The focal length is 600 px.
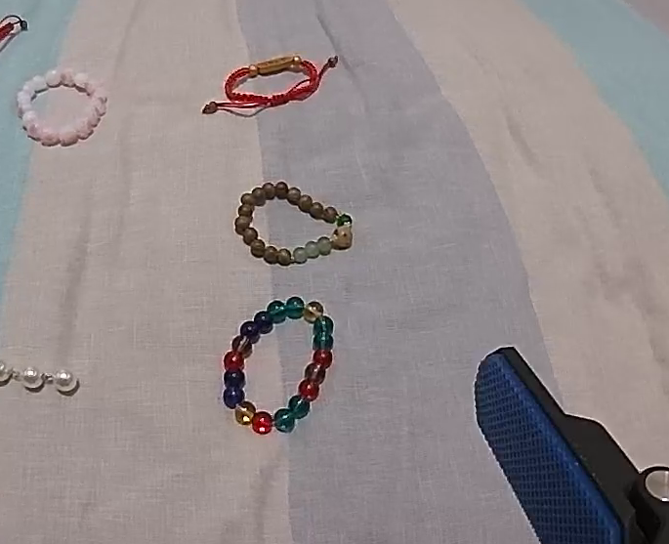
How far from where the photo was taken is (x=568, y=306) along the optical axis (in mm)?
334

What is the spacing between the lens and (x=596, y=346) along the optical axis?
321mm

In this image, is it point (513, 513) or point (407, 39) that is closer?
point (513, 513)

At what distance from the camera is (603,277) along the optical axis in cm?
34.9

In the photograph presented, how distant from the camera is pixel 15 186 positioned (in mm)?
328

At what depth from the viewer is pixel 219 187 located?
350mm

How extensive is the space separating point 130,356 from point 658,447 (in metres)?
0.285

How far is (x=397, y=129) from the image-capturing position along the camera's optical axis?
15.76 inches

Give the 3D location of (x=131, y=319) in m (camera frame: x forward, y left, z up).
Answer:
(0.294, 0.102, -0.026)

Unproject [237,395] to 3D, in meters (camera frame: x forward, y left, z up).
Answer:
(0.280, 0.045, -0.059)

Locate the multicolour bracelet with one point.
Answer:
[279, 366]

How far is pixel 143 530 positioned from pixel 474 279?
21.8 cm

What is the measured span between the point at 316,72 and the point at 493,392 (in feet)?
1.171

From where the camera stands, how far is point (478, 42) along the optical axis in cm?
48.5

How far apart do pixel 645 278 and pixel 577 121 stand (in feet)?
0.474

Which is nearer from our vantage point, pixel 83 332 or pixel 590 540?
pixel 590 540

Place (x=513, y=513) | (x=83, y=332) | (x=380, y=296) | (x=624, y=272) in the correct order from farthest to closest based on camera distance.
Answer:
(x=624, y=272), (x=380, y=296), (x=83, y=332), (x=513, y=513)

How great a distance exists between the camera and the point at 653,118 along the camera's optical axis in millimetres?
445
